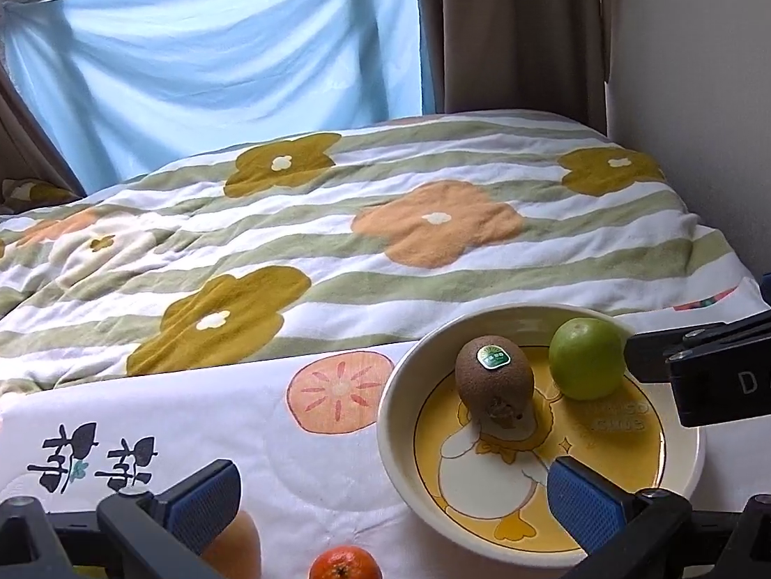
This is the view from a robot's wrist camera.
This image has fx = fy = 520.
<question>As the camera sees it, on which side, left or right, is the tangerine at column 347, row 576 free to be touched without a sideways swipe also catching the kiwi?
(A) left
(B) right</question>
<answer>A</answer>
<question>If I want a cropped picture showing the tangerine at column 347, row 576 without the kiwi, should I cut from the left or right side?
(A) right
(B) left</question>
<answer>A</answer>
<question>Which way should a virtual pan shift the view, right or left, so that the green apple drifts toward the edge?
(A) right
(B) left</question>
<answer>B</answer>
